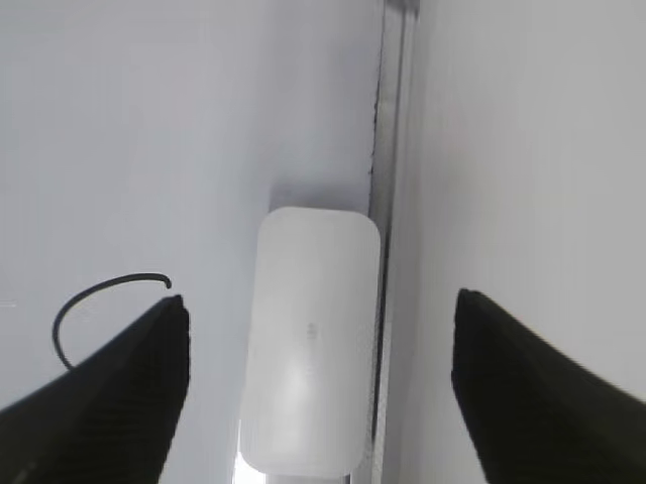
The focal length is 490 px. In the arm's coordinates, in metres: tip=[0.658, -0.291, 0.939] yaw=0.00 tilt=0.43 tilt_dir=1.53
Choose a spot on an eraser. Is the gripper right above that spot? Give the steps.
Eraser: pixel (320, 298)
Spot straight below the gripper: (310, 272)
Error right in the picture ~ 0.005 m
Error up in the picture ~ -0.014 m
Picture right, in the arm's axes = (cos(yaw), sin(yaw)) = (cos(0.00), sin(0.00)) = (1.000, 0.000)
Picture up, in the arm's axes = (-sin(yaw), cos(yaw)) = (0.000, 1.000)
Move = error right * picture right + error up * picture up = 0.005 * (1.000, 0.000) + (-0.014) * (0.000, 1.000) = (0.005, -0.014) m
New position = tip + move = (0.658, -0.291) + (0.005, -0.014) = (0.663, -0.305) m
Length of the move = sqrt(0.005**2 + (-0.014)**2) = 0.015 m
Lined up (within 0.02 m)? 0.015 < 0.02, so yes
